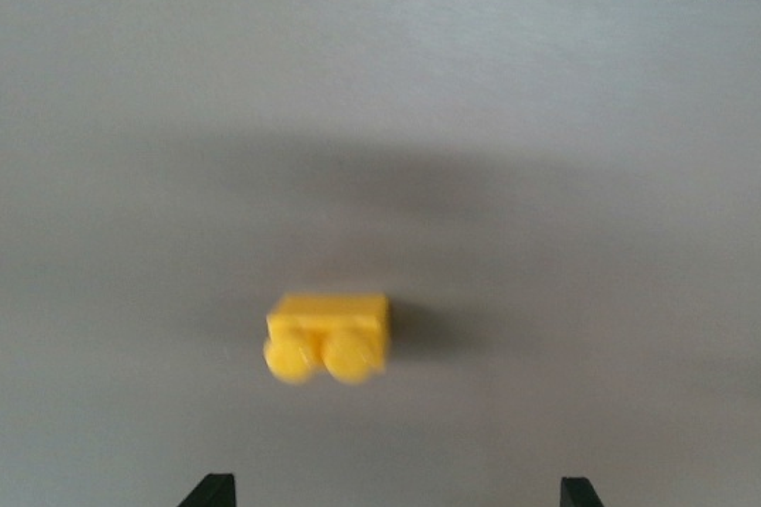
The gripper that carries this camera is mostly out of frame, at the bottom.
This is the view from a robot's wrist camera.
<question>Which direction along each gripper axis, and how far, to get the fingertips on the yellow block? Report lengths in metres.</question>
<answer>left by 0.042 m, up by 0.022 m, forward by 0.133 m</answer>
